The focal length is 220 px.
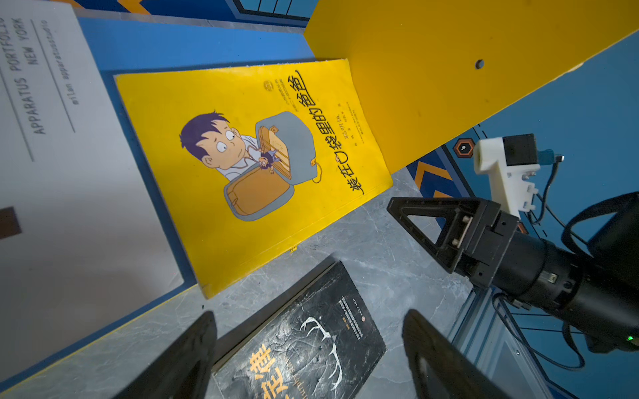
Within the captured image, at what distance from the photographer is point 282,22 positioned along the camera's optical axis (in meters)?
0.51

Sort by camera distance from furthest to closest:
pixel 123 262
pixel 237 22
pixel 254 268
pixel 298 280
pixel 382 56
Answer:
1. pixel 237 22
2. pixel 298 280
3. pixel 382 56
4. pixel 254 268
5. pixel 123 262

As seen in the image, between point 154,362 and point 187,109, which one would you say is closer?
point 154,362

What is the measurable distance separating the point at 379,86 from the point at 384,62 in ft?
0.07

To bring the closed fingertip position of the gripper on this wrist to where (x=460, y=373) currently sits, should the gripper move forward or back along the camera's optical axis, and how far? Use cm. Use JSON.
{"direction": "back", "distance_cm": 3.0}

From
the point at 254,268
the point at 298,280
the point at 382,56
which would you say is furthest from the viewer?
the point at 298,280

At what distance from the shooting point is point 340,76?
245 mm

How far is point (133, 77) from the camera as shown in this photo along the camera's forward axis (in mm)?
147

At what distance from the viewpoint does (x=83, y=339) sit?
101mm

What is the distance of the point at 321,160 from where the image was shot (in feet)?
0.68

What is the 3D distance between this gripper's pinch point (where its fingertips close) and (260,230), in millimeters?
83

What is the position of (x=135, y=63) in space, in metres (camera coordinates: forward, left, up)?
(0.172, 0.135, 0.096)

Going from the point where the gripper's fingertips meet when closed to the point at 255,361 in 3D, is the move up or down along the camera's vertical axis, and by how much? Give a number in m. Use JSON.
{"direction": "down", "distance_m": 0.123}

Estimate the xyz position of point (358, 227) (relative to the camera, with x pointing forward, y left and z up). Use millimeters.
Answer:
(418, -87, -55)

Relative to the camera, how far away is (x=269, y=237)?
0.17 metres

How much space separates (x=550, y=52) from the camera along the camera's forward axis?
140 millimetres

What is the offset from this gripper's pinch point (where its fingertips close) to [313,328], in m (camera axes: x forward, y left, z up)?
(0.208, -0.003, -0.116)

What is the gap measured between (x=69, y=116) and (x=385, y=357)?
1.456 ft

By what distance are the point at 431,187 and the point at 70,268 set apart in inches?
25.88

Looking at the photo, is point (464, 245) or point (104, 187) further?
point (464, 245)

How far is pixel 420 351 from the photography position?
84 mm

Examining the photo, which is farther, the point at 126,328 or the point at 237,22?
the point at 237,22

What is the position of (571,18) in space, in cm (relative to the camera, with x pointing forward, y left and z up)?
(13.1, -15.2, 9.7)

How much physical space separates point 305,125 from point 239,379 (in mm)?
256

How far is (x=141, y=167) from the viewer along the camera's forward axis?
0.457 ft

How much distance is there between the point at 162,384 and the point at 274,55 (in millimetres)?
269

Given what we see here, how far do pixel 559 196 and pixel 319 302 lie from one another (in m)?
0.49
